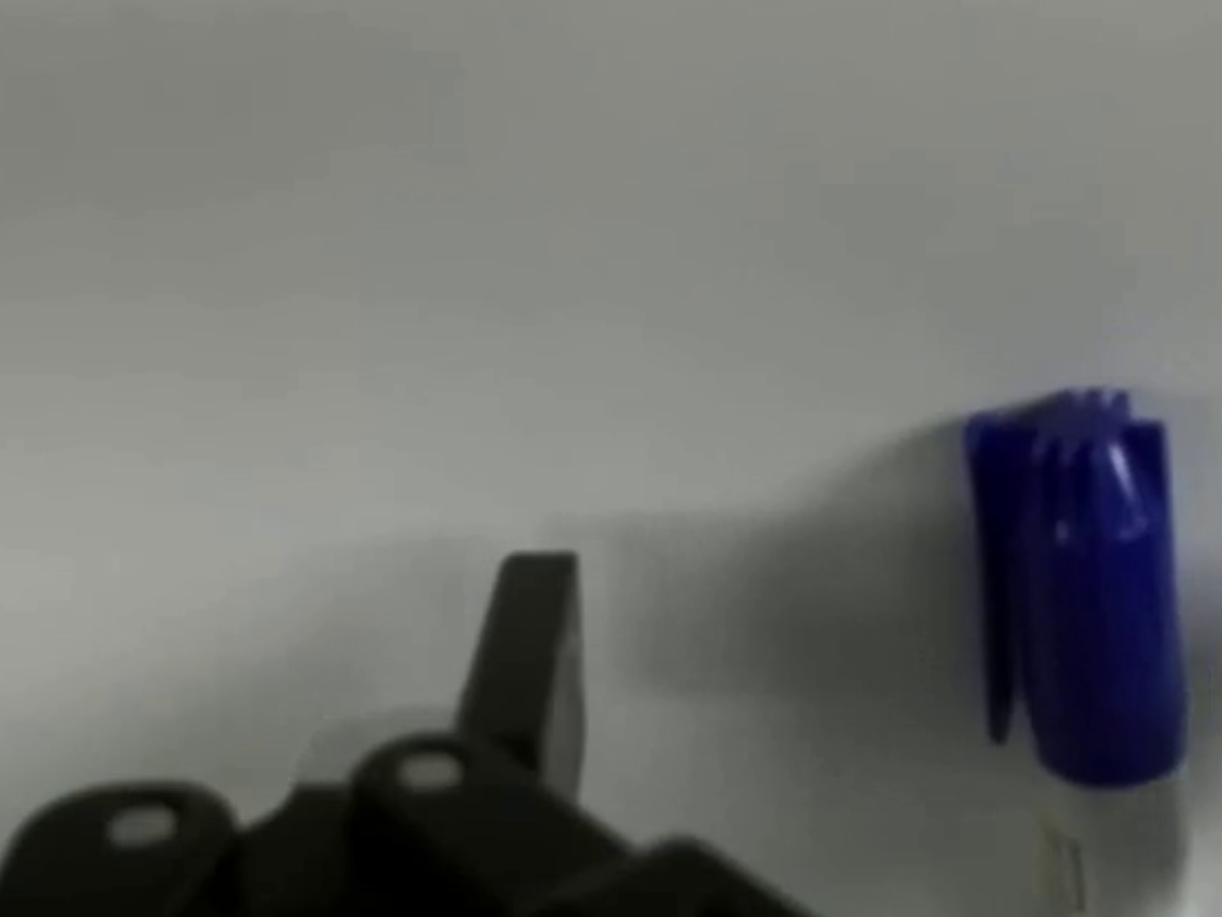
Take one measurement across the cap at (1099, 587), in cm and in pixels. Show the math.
True span ≈ 2.0 cm
Endpoints: (982, 598), (1176, 581)
Span in pixels = √((1176 - 982)² + (598 - 581)²) = 195 px
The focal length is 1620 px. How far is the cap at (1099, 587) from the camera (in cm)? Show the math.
Distance = focal length × true span / span in pixels = 1620 × 2.0 / 195 = 16.6 cm
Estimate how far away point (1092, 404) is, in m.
0.162
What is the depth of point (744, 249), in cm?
15.6
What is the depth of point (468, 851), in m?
0.106
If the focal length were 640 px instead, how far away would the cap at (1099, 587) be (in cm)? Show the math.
Distance = focal length × true span / span in pixels = 640 × 2.0 / 195 = 6.6 cm
